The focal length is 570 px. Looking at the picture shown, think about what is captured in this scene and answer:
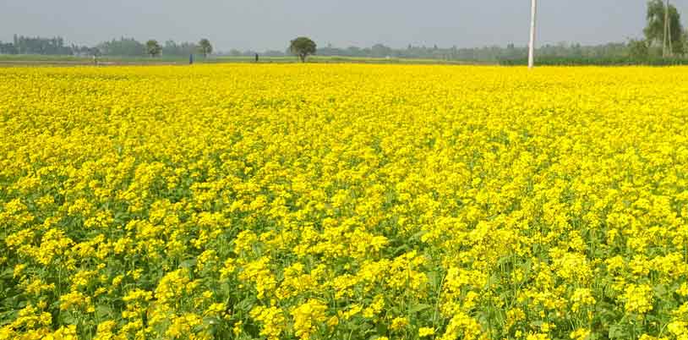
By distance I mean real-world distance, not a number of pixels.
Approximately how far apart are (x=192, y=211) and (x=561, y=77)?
27.0 metres

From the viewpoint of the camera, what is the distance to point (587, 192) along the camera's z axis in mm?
7047

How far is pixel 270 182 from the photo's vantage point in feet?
28.6

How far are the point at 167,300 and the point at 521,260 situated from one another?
343 cm

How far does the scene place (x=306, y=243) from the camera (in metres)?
5.85

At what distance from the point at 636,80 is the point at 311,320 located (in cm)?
2817

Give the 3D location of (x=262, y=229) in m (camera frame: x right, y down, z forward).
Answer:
(-0.99, 0.72, 6.98)

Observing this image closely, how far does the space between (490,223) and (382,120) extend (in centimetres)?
905

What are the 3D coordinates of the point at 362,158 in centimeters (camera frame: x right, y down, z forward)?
(32, -20, 1025)

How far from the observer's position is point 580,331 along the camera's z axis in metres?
3.64

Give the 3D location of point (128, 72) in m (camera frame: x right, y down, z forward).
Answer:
(-13.71, -6.22, 36.62)

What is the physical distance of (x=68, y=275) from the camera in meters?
5.83

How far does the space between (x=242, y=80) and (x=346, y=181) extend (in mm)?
21892

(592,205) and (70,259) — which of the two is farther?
(592,205)

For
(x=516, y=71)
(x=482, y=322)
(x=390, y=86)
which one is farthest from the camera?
(x=516, y=71)

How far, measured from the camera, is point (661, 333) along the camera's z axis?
3.94 metres

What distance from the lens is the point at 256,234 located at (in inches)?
268

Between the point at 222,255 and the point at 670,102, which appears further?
the point at 670,102

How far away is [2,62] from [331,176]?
263ft

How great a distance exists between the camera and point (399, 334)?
454cm

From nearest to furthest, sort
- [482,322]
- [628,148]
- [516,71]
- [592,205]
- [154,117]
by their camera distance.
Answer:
[482,322]
[592,205]
[628,148]
[154,117]
[516,71]

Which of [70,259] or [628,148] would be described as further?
[628,148]

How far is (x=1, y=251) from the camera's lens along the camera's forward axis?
641 cm
